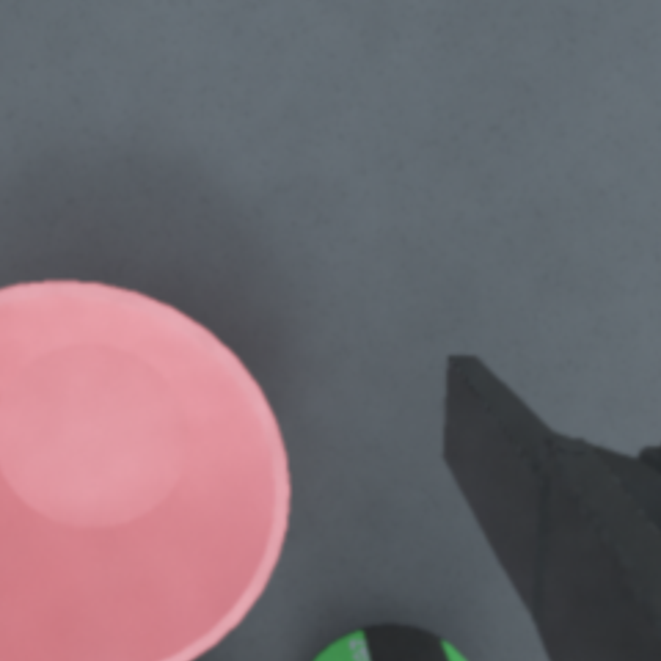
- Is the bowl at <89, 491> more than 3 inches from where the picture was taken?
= Yes
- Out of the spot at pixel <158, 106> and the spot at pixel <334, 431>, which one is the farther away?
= spot at pixel <334, 431>
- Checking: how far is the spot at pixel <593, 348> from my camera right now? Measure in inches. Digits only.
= 8.3
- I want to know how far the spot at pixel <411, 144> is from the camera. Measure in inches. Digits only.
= 7.3
